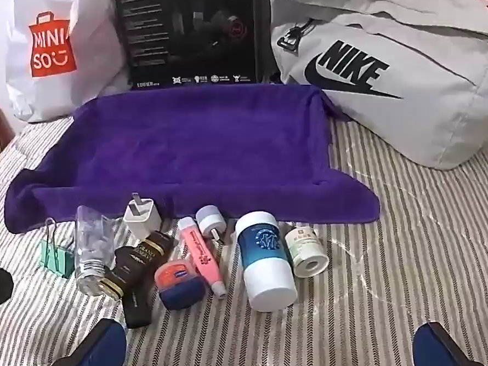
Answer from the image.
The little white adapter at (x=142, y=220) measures 31 millimetres across.
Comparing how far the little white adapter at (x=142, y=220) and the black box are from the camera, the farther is the black box.
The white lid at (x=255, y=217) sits 270 millimetres from the camera.
